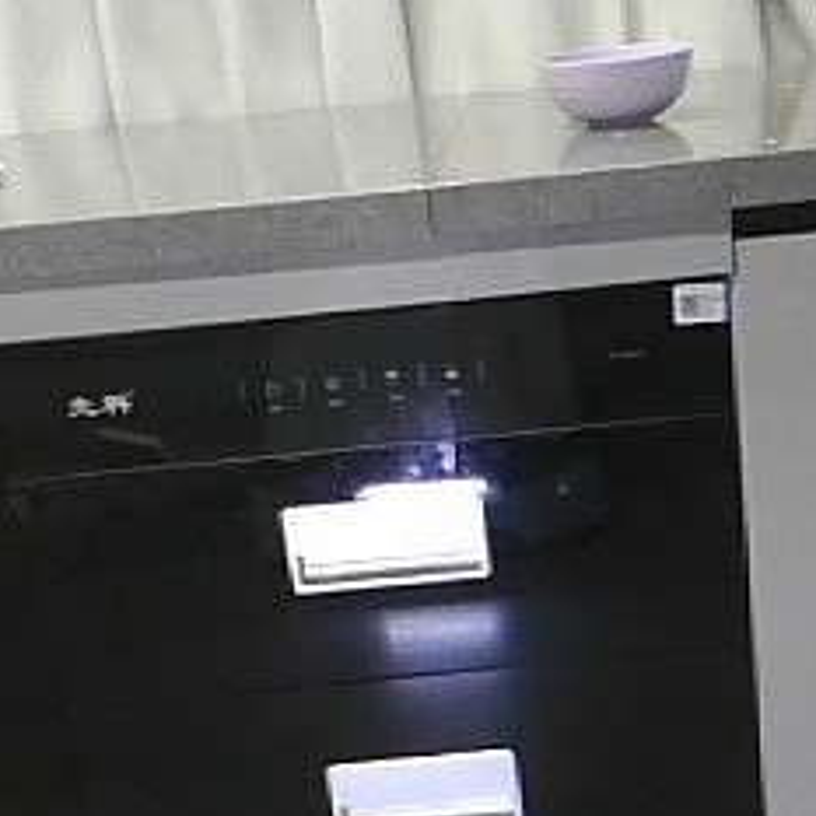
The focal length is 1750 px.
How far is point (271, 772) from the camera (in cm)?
154.4
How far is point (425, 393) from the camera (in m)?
1.39
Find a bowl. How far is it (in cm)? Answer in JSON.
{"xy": [621, 82], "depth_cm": 144.9}
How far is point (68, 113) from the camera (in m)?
1.90
